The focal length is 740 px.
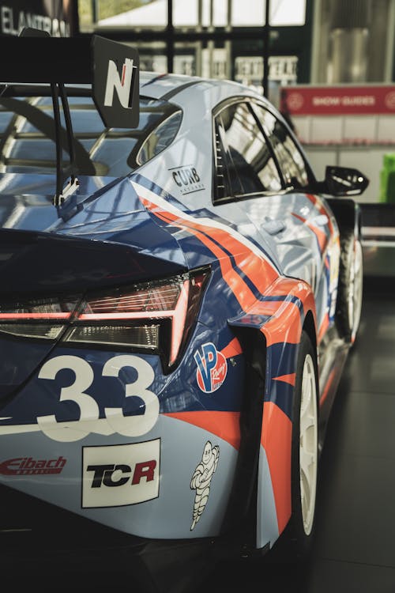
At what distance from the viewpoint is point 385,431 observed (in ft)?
11.1

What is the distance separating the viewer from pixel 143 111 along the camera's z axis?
2275mm

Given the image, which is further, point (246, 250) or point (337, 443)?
point (337, 443)

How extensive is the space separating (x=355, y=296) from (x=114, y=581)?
3209mm

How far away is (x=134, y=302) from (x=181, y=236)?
9.9 inches

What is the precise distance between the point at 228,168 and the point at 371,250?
513 cm

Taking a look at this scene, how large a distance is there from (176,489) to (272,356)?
457 millimetres

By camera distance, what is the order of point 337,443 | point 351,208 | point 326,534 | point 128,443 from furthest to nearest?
1. point 351,208
2. point 337,443
3. point 326,534
4. point 128,443

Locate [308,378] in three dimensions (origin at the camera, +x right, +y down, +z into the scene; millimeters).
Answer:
(337, 248, 2254)

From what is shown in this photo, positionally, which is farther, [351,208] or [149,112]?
[351,208]

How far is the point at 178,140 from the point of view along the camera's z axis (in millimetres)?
2123

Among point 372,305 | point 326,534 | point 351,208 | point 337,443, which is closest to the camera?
point 326,534

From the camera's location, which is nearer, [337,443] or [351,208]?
[337,443]

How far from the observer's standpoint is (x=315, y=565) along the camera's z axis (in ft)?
7.46

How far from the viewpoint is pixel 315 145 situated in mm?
7270

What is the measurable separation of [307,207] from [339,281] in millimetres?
911

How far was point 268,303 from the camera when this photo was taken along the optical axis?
77.7 inches

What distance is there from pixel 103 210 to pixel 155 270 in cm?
23

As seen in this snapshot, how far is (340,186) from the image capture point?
148 inches

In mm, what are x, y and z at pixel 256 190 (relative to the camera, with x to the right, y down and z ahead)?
(206, -372, 2600)

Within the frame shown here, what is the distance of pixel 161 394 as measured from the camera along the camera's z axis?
1486 mm

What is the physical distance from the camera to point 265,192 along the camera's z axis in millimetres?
2676

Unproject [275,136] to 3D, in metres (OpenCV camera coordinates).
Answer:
(0.33, -0.67, 3.12)
